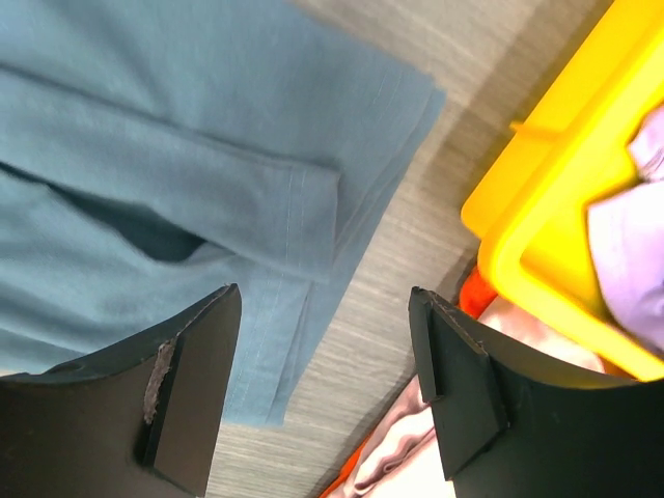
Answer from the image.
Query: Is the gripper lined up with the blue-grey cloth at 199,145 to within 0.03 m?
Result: Nope
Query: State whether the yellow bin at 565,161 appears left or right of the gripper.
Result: right
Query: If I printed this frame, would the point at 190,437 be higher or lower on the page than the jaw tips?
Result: Lower
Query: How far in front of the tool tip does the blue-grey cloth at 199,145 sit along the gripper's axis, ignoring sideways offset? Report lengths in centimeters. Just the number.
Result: 6.6
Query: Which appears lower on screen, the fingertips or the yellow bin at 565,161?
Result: The fingertips
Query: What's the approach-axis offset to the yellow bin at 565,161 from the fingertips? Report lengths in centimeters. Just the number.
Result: 3.3
